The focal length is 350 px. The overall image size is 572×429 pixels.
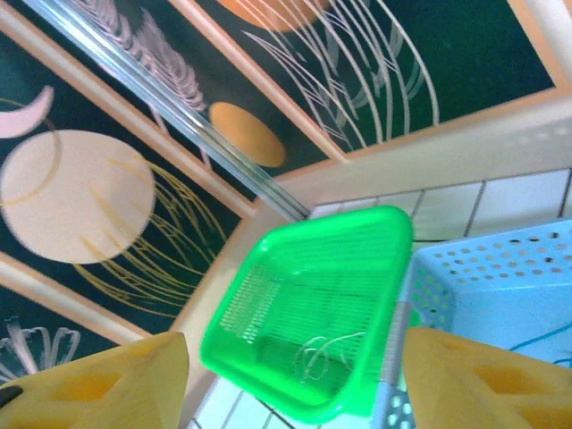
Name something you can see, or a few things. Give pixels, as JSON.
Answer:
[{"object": "whitish wire", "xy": [323, 346]}]

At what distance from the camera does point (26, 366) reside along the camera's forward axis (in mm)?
600

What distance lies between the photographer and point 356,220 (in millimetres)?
483

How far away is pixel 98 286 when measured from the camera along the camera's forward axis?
663 mm

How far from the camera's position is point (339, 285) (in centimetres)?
57.1

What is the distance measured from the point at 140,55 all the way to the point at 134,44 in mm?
26

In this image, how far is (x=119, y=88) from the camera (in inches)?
27.45

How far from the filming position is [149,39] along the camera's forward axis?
0.60m

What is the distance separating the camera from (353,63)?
1.412 ft

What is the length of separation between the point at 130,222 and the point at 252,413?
0.42 meters

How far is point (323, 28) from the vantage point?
41.0cm

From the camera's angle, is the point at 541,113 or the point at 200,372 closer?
the point at 541,113

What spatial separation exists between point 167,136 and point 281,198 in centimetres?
29.0

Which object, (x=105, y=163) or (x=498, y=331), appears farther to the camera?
(x=105, y=163)

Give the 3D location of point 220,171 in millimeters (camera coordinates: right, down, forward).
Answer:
(-147, -106, 795)

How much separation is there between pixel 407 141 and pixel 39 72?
2.134 feet

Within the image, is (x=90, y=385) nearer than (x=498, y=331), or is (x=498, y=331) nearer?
(x=90, y=385)

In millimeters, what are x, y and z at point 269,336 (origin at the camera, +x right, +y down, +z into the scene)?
(-29, 212, 631)
